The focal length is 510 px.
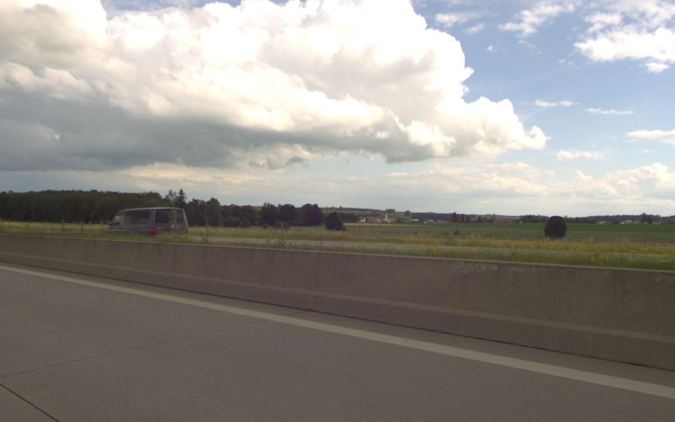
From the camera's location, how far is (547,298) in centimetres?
574

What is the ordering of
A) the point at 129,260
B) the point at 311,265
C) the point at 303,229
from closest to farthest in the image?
the point at 311,265 → the point at 129,260 → the point at 303,229

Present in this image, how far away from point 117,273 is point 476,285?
8.87 metres

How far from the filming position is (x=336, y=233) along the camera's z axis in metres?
37.7

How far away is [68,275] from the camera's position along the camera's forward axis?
13.0m

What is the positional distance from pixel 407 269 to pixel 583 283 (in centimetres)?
217

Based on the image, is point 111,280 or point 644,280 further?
point 111,280

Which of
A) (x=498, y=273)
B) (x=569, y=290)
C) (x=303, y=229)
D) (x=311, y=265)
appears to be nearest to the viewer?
(x=569, y=290)

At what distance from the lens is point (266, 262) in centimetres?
875

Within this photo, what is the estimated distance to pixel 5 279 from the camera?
40.2ft

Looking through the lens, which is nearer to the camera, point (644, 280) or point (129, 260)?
point (644, 280)

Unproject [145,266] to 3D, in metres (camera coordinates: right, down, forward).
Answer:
(-4.26, 1.20, 11.31)

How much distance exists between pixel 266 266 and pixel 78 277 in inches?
252

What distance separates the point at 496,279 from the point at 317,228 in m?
33.3

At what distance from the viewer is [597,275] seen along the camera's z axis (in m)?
5.47

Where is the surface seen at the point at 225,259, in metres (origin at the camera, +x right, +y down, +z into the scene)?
(-2.08, 0.87, 9.46)

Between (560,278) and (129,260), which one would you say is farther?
(129,260)

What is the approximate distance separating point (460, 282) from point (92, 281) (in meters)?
8.74

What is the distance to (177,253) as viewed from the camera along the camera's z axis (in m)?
10.5

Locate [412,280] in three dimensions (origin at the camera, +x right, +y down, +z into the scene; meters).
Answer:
(0.99, 0.89, 6.86)

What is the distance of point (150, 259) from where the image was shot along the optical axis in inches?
440

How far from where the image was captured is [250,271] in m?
8.98

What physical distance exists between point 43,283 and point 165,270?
3.05 m
